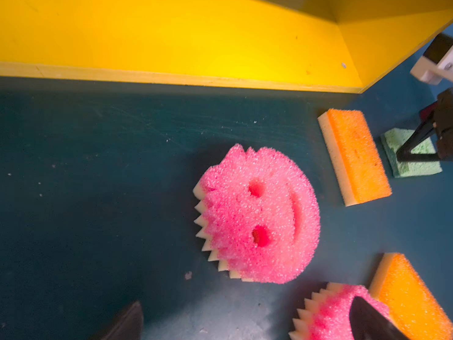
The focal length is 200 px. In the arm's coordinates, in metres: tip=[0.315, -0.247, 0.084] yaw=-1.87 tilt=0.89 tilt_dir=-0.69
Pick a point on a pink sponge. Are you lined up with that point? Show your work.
Pink sponge: pixel (258, 207)
Going straight down, the gripper lands at: (201, 292)
Offset right in the picture ≈ 0.029 m
Offset up in the picture ≈ 0.056 m
Picture right, in the arm's axes = (cos(yaw), sin(yaw)) = (cos(-1.87), sin(-1.87)) = (-0.295, -0.956)
Picture up, in the arm's axes = (-sin(yaw), cos(yaw)) = (0.956, -0.295)
Move = offset right * picture right + offset up * picture up = 0.029 * (-0.295, -0.956) + 0.056 * (0.956, -0.295) = (0.045, -0.044) m
Target = tip + move = (0.315, -0.247) + (0.045, -0.044) = (0.360, -0.291) m
Length of the move = sqrt(0.045^2 + (-0.044)^2) = 0.063 m
Lined up (within 0.02 m)? 0.063 >= 0.02, so no
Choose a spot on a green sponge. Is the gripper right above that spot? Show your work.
Green sponge: pixel (395, 137)
Going straight down, the gripper lands at: (201, 292)
Offset right in the picture ≈ 0.296 m
Offset up in the picture ≈ 0.198 m
Picture right, in the arm's axes = (cos(yaw), sin(yaw)) = (cos(-1.87), sin(-1.87)) = (-0.295, -0.956)
Picture up, in the arm's axes = (-sin(yaw), cos(yaw)) = (0.956, -0.295)
Move = offset right * picture right + offset up * picture up = 0.296 * (-0.295, -0.956) + 0.198 * (0.956, -0.295) = (0.102, -0.341) m
Target = tip + move = (0.315, -0.247) + (0.102, -0.341) = (0.417, -0.588) m
Length of the move = sqrt(0.102^2 + (-0.341)^2) = 0.356 m
Lined up (within 0.02 m)? 0.356 >= 0.02, so no
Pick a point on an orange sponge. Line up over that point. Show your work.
Orange sponge: pixel (362, 179)
Going straight down, the gripper lands at: (201, 292)
Offset right in the picture ≈ 0.182 m
Offset up in the picture ≈ 0.108 m
Picture right, in the arm's axes = (cos(yaw), sin(yaw)) = (cos(-1.87), sin(-1.87)) = (-0.295, -0.956)
Picture up, in the arm's axes = (-sin(yaw), cos(yaw)) = (0.956, -0.295)
Move = offset right * picture right + offset up * picture up = 0.182 * (-0.295, -0.956) + 0.108 * (0.956, -0.295) = (0.050, -0.206) m
Target = tip + move = (0.315, -0.247) + (0.050, -0.206) = (0.365, -0.453) m
Length of the move = sqrt(0.050^2 + (-0.206)^2) = 0.212 m
Already lined up (within 0.02 m)? 0.212 >= 0.02, so no
